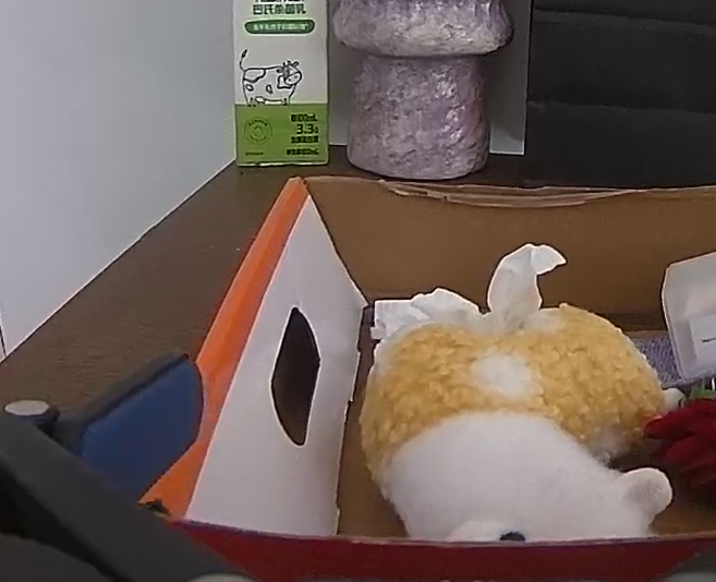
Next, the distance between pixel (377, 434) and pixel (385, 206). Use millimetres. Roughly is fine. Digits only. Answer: 144
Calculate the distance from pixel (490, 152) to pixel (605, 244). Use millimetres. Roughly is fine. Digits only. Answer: 294
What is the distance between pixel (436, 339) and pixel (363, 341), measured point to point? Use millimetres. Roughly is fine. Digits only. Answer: 109
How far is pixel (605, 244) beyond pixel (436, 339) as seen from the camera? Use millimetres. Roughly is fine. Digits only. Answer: 107
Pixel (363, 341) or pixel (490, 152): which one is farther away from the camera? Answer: pixel (490, 152)
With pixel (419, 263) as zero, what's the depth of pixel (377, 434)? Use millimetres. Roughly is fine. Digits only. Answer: -130
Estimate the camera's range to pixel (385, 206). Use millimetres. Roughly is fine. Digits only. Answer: 360
